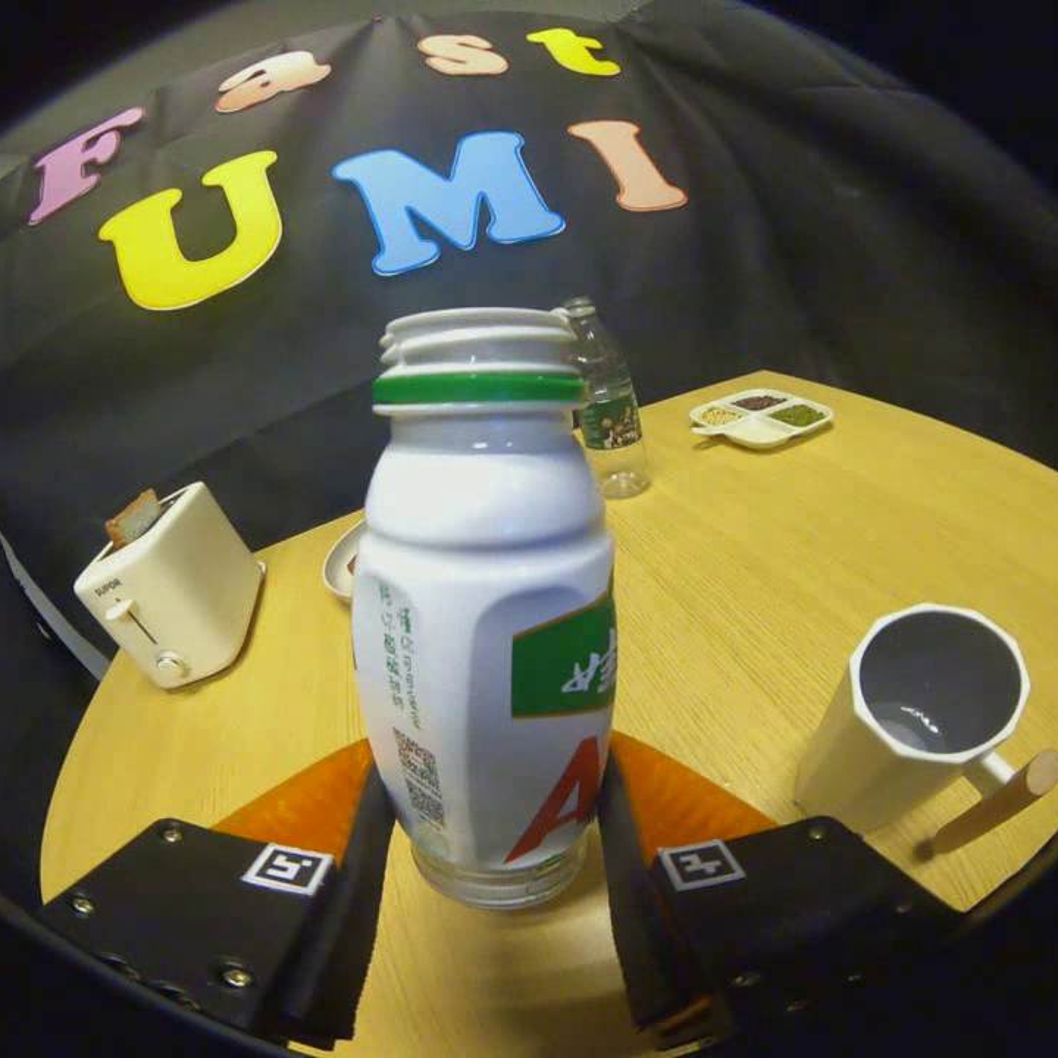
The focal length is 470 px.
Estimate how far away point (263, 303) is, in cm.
58.1
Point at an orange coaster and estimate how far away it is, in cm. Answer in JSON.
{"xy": [688, 801], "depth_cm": 8.9}
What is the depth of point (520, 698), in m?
0.079
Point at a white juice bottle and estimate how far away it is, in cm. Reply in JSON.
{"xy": [487, 617], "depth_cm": 7.4}
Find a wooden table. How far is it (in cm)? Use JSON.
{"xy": [813, 529], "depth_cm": 32.5}
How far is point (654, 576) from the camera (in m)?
0.345
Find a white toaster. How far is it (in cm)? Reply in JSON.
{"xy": [174, 588], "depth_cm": 35.2}
